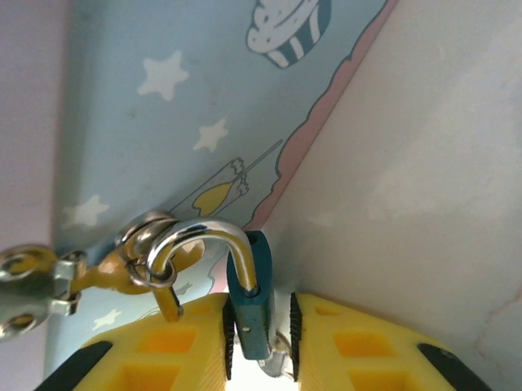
fingertip move to the tiny teal-bodied padlock at pixel (x=255, y=281) (centimeters; use signs: + is left and down and forward): +0, -2, -1
claw alignment to the pale blue cartoon-printed tin at pixel (x=147, y=107) (centimeters; use signs: + is left and down): +2, -6
camera-to-pale blue cartoon-printed tin at pixel (x=147, y=107) distance (centimeters): 5
